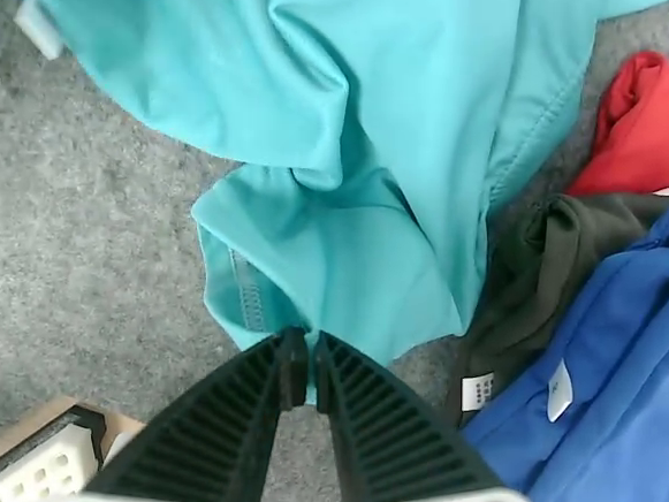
the spot at pixel x=174, y=53 camera distance:
17.7 centimeters
the spot at pixel x=377, y=124 camera distance:
17.7 centimeters
the spot at pixel x=36, y=121 camera distance:
19.9 centimeters
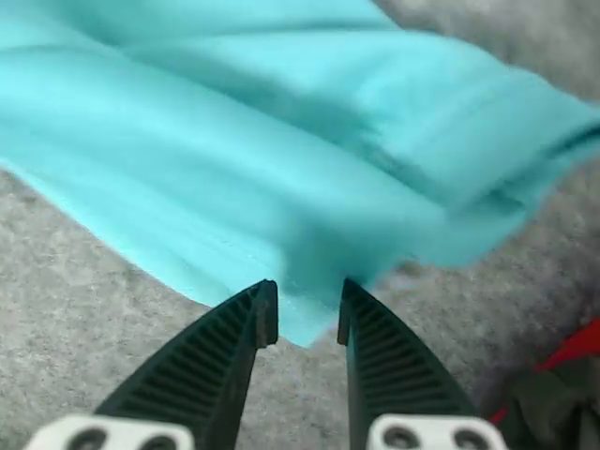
the spot at pixel x=226, y=27 camera distance:
12.5 centimeters
the spot at pixel x=265, y=107 camera distance:
13.3 centimeters
the spot at pixel x=35, y=229 camera distance:
15.8 centimeters
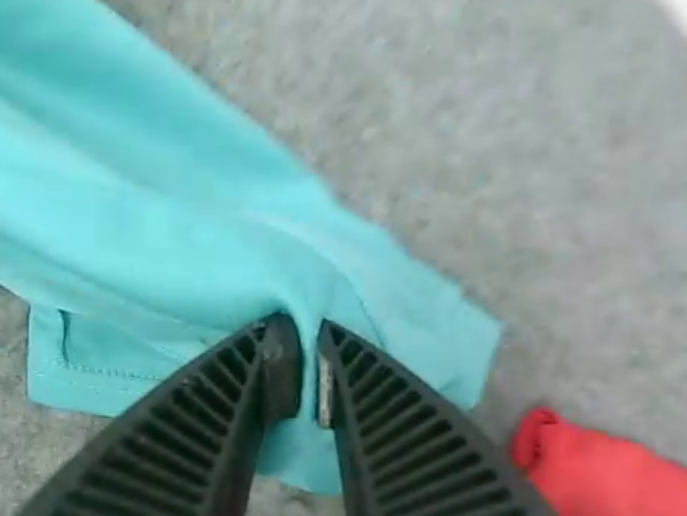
the spot at pixel x=9, y=397 camera distance:
23.6 centimeters
the spot at pixel x=640, y=241 camera distance:
35.2 centimeters
the spot at pixel x=606, y=364 camera distance:
33.0 centimeters
